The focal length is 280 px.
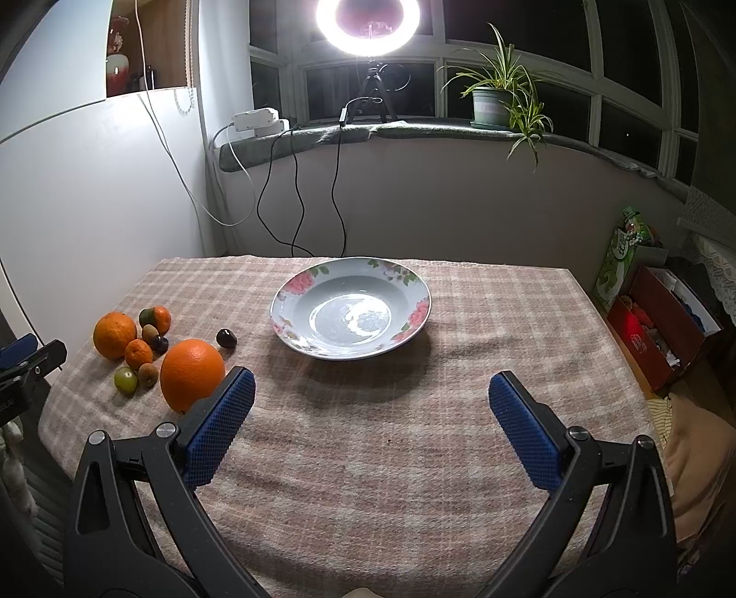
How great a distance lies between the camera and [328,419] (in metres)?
0.22

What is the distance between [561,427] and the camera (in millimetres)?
65

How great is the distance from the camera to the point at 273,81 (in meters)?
1.01

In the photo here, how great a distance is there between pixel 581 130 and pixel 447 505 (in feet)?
5.55

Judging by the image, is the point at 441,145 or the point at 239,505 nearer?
the point at 239,505

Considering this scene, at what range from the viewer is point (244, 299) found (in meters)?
0.38

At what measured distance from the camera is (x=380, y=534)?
0.14m

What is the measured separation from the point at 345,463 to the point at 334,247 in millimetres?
624

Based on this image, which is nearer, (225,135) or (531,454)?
(531,454)

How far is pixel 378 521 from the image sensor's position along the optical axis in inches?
5.90

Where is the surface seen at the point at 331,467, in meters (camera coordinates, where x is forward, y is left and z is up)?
(0.187, 0.030, -0.136)

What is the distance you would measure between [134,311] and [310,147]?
518 millimetres

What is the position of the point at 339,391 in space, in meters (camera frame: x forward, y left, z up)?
(0.248, 0.028, -0.092)

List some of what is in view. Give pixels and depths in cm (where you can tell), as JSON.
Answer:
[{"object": "ring light", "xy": [368, 23]}, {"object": "potted plant", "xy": [495, 104], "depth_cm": 53.1}, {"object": "flowered plate", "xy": [351, 308], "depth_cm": 34.2}, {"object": "big orange", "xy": [192, 374], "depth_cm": 20.3}]

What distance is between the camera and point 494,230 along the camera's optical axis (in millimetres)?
675

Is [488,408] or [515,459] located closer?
[515,459]

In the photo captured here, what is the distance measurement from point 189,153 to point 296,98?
2.727 ft

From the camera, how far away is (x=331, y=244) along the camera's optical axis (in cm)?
75.2
